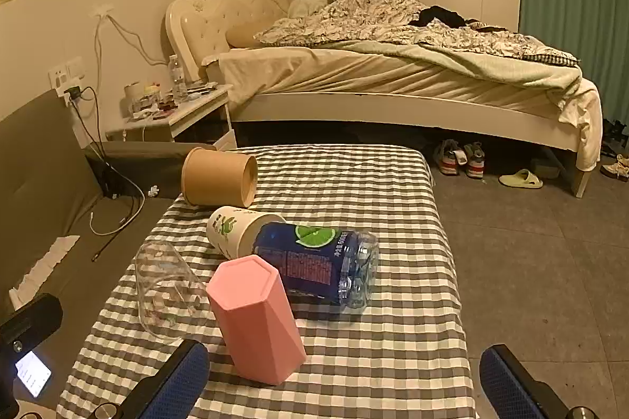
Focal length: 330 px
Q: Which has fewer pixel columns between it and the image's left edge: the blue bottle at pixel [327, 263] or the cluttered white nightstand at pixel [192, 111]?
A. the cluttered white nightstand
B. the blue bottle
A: A. the cluttered white nightstand
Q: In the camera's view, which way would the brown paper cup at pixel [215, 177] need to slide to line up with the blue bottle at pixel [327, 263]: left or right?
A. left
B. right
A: B. right
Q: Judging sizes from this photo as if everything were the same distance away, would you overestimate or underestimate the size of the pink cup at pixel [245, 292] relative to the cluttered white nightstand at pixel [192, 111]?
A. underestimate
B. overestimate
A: B. overestimate
